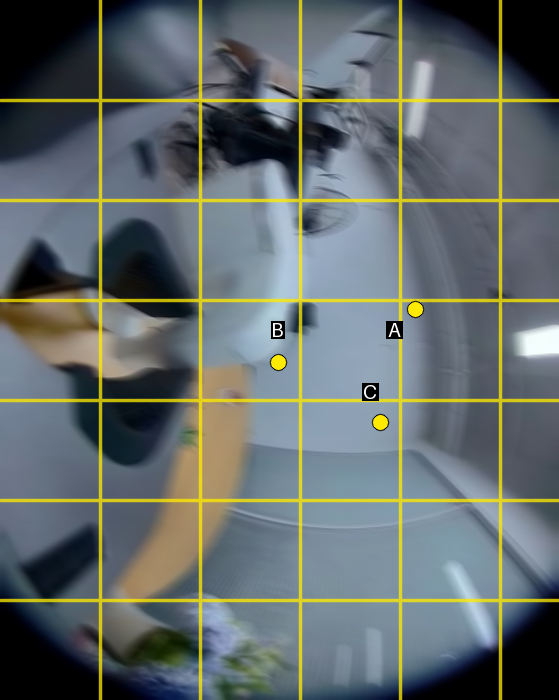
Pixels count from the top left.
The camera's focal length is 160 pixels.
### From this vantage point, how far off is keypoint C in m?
Around 1.88 meters.

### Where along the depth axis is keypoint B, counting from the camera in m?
Around 2.30 meters.

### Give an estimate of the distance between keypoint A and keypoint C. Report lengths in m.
Around 1.67 meters.

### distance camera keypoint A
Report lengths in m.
Around 1.96 meters.

